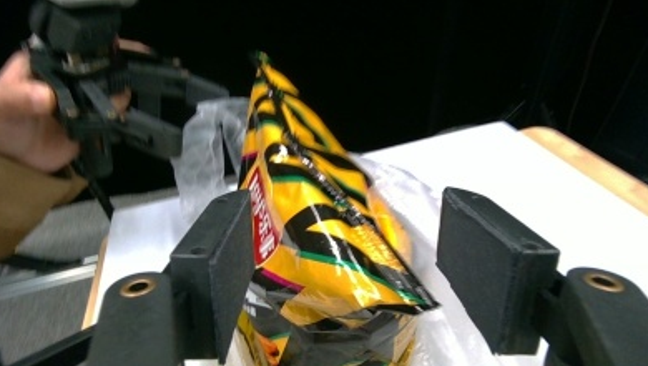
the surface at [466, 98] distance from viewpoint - 1.352 m
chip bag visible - true
